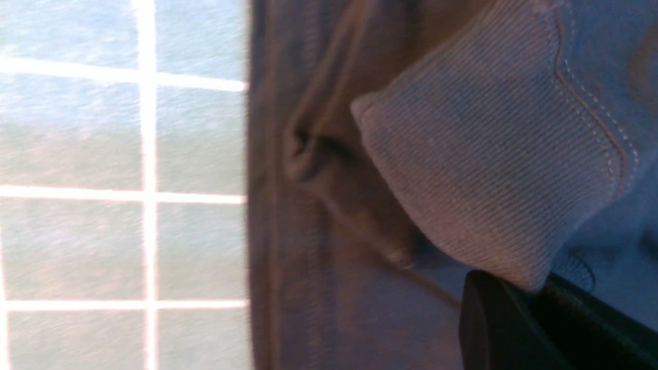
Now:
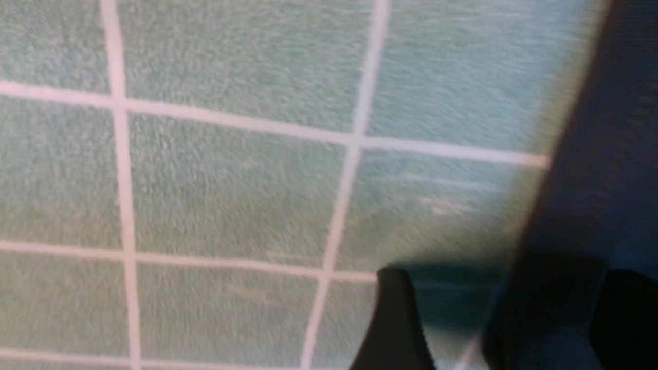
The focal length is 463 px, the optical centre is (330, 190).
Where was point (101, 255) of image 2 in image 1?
out of view
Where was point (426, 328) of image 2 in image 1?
on the gripper
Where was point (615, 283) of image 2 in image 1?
on the gripper
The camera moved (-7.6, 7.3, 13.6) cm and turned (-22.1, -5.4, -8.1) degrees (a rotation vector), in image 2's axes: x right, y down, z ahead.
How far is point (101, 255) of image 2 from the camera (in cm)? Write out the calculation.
In image 1: out of view, so can't triangulate
Estimated depth ≈ 11.1 cm
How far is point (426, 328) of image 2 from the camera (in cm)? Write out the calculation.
In image 1: it moves with the camera, so can't triangulate
Estimated depth ≈ 9.0 cm
